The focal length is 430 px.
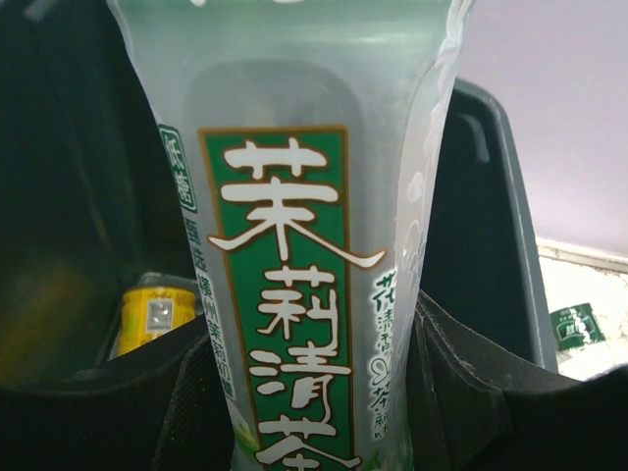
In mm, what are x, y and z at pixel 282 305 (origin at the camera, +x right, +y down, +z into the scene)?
(-5, 12, 73)

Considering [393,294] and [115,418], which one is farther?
[393,294]

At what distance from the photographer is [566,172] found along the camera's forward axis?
55.2 cm

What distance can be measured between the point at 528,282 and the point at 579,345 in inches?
18.23

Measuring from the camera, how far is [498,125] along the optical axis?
9.69 inches

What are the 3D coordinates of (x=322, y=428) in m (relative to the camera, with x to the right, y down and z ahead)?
(0.002, 0.040, 0.087)

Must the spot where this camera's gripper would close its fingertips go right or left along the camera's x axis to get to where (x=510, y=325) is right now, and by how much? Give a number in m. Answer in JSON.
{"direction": "right", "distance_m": 0.090}

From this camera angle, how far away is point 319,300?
0.237ft

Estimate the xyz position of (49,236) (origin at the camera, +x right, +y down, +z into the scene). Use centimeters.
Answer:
(-16.4, 0.1, 27.7)

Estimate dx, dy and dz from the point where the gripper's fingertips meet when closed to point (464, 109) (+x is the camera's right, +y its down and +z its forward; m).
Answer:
(0.090, -0.099, 0.110)

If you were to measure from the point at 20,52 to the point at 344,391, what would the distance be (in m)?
0.22

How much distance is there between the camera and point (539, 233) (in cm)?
68.1

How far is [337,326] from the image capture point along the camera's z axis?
7.5cm

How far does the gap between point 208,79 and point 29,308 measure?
0.909ft

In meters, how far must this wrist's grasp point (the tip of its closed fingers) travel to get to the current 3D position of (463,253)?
0.13

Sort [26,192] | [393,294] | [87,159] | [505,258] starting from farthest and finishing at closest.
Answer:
[87,159]
[26,192]
[505,258]
[393,294]

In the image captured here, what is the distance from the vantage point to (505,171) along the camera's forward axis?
0.756 feet

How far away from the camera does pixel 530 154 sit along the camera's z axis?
20.78 inches

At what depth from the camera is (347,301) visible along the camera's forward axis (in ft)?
0.24

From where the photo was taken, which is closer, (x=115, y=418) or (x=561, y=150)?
(x=115, y=418)

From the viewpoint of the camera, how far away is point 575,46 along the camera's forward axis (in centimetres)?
39.8

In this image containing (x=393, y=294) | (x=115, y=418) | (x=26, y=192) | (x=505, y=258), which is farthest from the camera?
(x=26, y=192)

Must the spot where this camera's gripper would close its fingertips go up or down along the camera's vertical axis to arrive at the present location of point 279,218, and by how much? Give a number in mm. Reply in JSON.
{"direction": "up", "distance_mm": 23}

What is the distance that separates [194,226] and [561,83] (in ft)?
1.61

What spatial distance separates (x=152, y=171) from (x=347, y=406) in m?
0.30

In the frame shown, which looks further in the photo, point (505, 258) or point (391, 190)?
point (505, 258)
